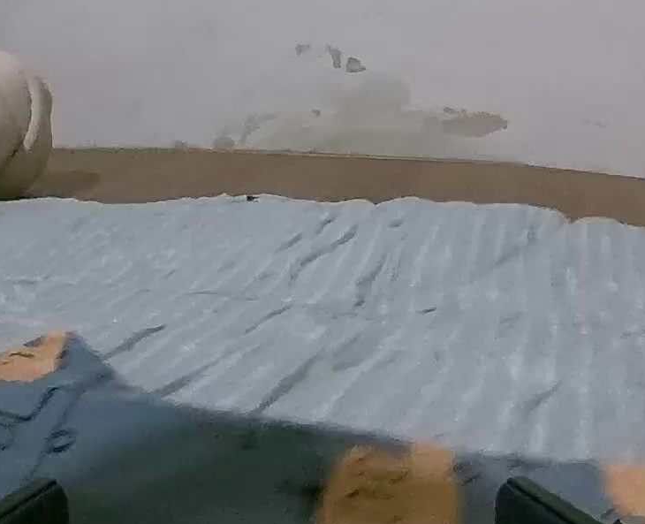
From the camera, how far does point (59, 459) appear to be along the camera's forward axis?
20.8 centimetres

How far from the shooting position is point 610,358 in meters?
0.330

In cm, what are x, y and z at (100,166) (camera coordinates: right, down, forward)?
(-48.7, -21.7, 139.5)

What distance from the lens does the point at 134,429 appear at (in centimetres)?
22.1

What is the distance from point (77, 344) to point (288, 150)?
1.246m

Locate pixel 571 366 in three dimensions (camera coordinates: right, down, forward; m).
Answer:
(0.129, 0.051, 0.321)

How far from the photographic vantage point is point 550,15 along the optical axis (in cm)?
129.0

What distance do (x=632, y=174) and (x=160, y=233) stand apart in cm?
110.7

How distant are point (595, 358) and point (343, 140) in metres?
1.239

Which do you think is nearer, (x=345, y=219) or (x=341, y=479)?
(x=341, y=479)

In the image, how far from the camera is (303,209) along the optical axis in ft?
2.171

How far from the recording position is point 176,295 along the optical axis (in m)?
0.446

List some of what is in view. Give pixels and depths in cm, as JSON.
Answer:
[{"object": "bed", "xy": [451, 298], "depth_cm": 41.7}]

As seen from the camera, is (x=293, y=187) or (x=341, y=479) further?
(x=293, y=187)

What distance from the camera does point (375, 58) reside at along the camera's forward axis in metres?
1.439

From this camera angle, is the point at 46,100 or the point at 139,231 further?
the point at 46,100

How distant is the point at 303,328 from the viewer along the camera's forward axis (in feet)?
1.250

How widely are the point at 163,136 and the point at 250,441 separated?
1540 millimetres
